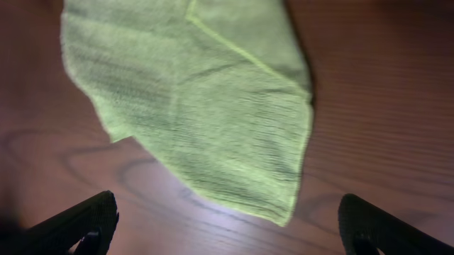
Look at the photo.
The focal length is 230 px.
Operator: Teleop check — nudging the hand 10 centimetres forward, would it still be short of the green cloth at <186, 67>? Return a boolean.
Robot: true
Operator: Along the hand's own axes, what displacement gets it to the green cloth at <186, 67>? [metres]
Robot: Move the gripper 0.043 metres to the left, 0.025 metres up and 0.185 metres forward.
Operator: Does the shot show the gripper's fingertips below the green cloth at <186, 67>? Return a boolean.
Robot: True.
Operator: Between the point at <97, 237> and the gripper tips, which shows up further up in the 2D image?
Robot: In the 2D image, the gripper tips appear further up.
